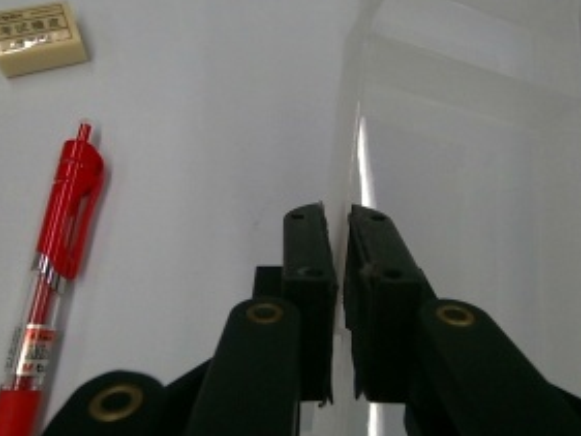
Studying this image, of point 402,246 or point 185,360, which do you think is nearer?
point 402,246

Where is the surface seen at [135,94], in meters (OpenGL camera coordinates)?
(-0.064, 0.052, -0.185)

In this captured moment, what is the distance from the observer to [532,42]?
0.14 m

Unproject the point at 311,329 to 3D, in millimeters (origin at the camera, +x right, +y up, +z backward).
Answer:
(3, -15, -62)

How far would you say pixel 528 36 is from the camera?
5.67 inches

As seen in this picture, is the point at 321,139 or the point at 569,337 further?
the point at 321,139

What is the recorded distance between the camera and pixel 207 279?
16.6 centimetres

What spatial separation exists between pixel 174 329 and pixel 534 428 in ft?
0.45

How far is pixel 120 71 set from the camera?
0.19 metres

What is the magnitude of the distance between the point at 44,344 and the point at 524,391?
0.463 ft

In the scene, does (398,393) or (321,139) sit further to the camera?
(321,139)

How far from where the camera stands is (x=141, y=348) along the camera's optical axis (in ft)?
0.51

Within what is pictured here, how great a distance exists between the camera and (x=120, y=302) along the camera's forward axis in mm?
157

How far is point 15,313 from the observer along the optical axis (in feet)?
0.49

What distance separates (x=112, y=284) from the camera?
15.9cm

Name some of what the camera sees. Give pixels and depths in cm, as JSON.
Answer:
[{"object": "eraser", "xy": [34, 38], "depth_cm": 16.9}]

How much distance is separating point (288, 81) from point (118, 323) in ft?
0.41

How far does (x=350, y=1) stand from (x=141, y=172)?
0.14m
